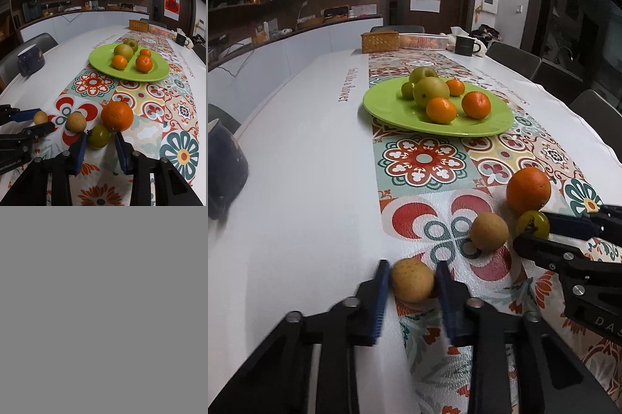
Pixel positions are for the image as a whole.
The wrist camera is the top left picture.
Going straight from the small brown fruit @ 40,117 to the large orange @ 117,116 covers 11.4 cm.
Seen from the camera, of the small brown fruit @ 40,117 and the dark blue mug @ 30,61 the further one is the dark blue mug.
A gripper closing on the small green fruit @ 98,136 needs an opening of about 2.7 cm.
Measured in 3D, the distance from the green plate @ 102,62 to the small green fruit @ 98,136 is 18.8 cm.
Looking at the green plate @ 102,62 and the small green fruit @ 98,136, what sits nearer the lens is the small green fruit.
